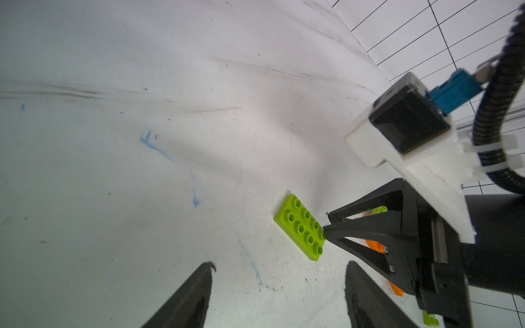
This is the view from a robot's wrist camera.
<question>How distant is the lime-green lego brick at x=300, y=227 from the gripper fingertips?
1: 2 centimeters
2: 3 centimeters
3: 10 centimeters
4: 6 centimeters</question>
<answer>3</answer>
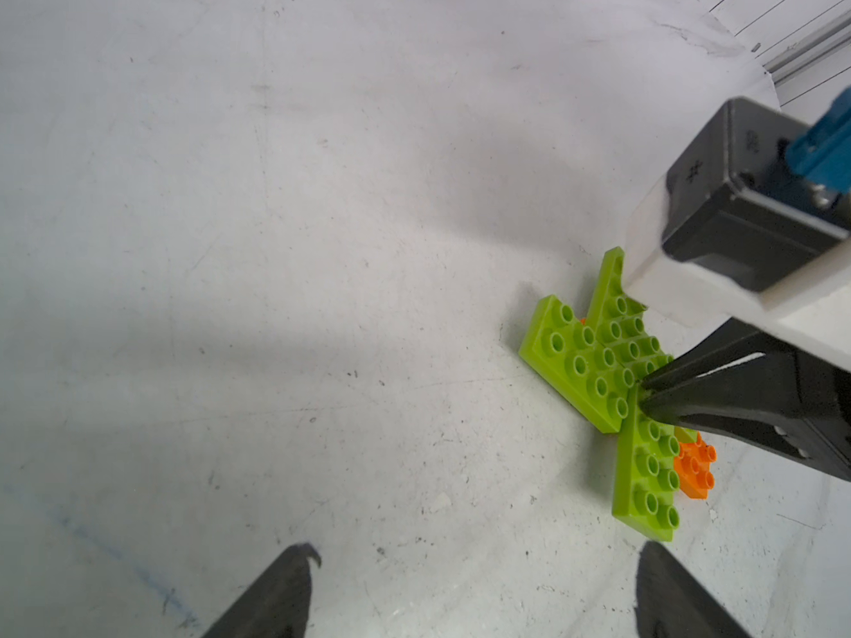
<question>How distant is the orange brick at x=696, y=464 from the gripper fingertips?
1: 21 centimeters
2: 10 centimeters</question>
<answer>1</answer>
